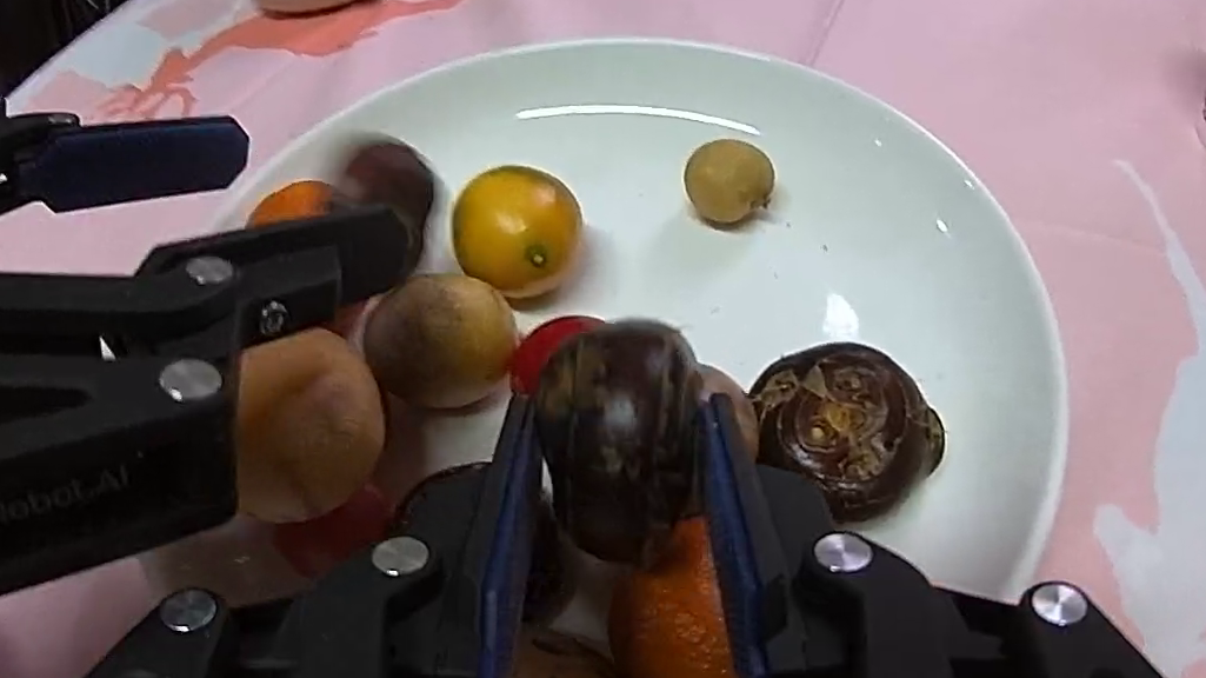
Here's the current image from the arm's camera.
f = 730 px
Width-wise, the dark purple round fruit at (623, 445) comes in at 0.023 m.
The distance between the camera and the dark purple round fruit at (623, 445) comes out to 0.098 m.
The real-world length of the dark purple round fruit at (623, 445) comes to approximately 0.039 m.
